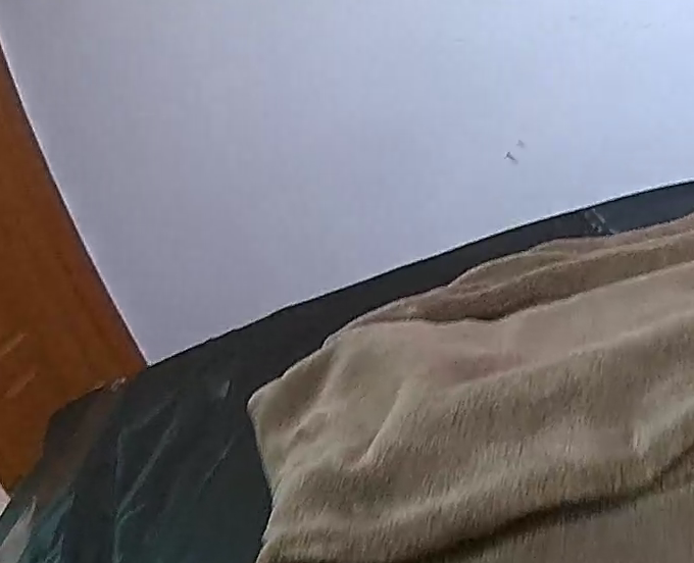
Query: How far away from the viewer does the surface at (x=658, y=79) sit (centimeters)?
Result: Its depth is about 147.6 cm.
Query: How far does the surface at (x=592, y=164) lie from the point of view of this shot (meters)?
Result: It's about 1.593 m away.
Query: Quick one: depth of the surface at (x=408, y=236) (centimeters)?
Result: It's about 176.6 cm away.
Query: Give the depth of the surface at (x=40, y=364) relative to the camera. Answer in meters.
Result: 1.531 m or so.
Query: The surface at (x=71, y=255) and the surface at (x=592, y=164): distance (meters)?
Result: My estimate is 1.487 m.
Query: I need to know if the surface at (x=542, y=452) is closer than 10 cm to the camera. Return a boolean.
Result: false
